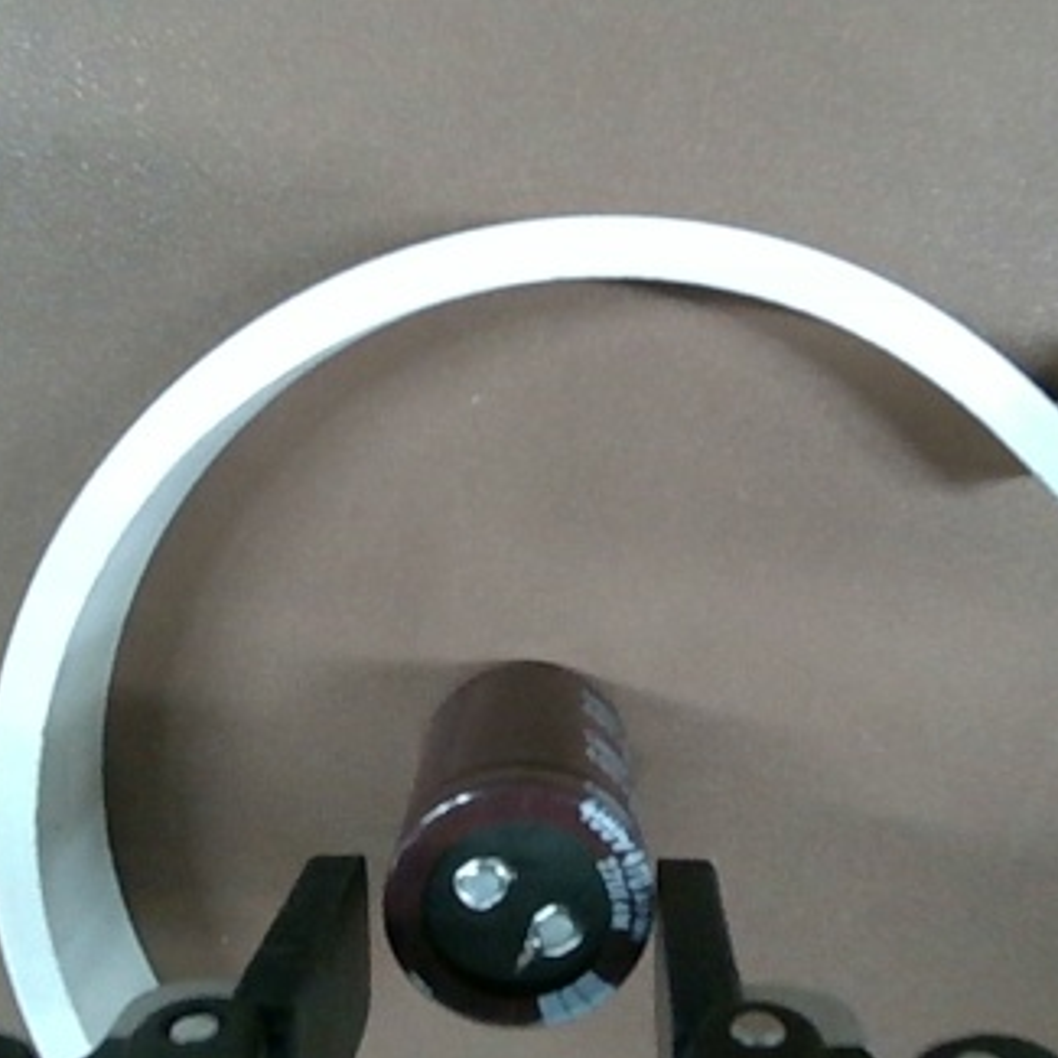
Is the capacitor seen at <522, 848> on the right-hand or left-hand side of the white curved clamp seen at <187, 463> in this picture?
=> Right
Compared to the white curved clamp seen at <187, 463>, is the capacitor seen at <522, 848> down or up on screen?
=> Down
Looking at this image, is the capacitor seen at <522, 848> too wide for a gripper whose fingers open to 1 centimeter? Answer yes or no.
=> Yes
